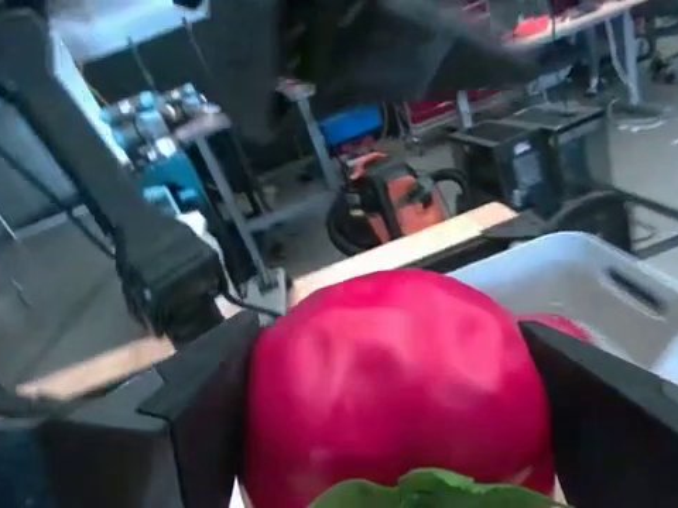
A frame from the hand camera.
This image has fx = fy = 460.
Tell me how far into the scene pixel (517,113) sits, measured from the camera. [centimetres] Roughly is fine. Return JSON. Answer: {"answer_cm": 222}
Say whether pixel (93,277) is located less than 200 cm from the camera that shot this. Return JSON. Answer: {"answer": false}
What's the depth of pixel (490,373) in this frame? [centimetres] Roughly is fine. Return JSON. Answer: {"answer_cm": 8}
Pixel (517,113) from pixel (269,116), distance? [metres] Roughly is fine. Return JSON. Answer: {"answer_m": 2.35}
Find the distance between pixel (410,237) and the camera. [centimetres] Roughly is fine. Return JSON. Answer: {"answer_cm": 63}
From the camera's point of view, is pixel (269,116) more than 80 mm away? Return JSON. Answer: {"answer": true}
